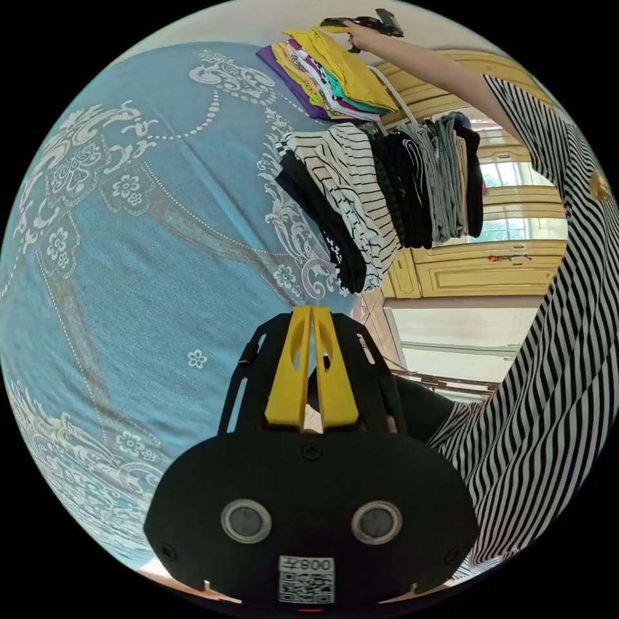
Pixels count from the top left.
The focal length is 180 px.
the depth at the surface at [342, 463]?
44 mm

Is the surface at [251, 450] nearer than 90 mm to the camera or not? True or false?
True

distance camera the surface at [341, 456]
46 mm

distance the surface at [376, 460] and the surface at [251, 450]
40 mm

What's the depth to the surface at [376, 460]?
44 mm

